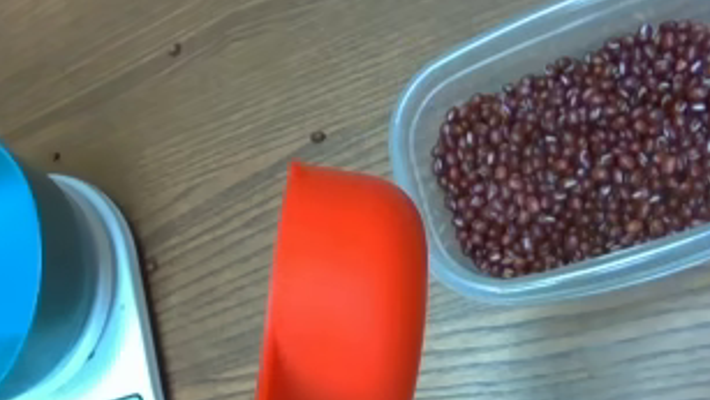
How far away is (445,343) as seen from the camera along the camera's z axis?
387 mm

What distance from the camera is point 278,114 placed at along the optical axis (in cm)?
45.2

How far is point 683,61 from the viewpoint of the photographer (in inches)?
13.22

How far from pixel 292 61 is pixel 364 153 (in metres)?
0.077

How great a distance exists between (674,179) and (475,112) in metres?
0.091

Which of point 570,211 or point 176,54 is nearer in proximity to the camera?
point 570,211

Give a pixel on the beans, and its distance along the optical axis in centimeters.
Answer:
(600, 139), 33.9 centimeters

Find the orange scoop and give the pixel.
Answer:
(338,324)

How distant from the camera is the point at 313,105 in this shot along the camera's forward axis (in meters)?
0.445

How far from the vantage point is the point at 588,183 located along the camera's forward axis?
0.337m

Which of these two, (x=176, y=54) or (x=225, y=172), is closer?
(x=225, y=172)

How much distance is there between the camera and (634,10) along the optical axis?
1.097 ft

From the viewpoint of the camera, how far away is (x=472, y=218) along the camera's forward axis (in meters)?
0.355

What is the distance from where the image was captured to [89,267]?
1.358 feet

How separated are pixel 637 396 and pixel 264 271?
0.204 meters

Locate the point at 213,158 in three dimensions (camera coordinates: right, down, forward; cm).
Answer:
(-8.8, -2.5, 46.2)

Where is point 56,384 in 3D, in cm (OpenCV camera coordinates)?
(-17.7, 11.0, 42.4)

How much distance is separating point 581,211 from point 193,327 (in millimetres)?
234

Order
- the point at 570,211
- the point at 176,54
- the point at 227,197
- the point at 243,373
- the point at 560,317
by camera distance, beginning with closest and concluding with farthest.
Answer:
the point at 570,211
the point at 560,317
the point at 243,373
the point at 227,197
the point at 176,54
